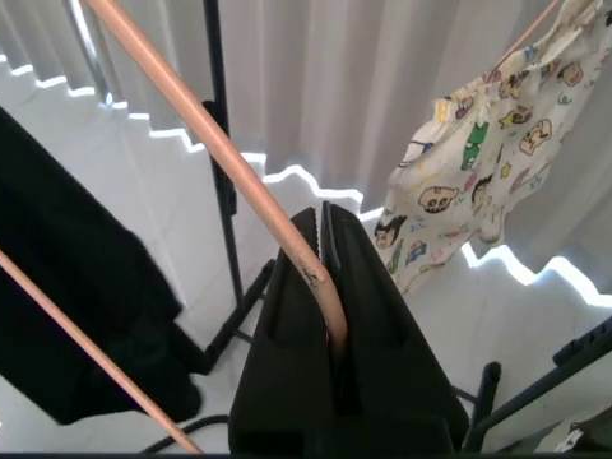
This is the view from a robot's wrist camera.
- farther from lens, pixel (602, 341) or pixel (110, 422): pixel (110, 422)
- nearest to cam (pixel (566, 440)|pixel (267, 143)): pixel (566, 440)
- pixel (293, 110) depth (from camera) (cm): 141
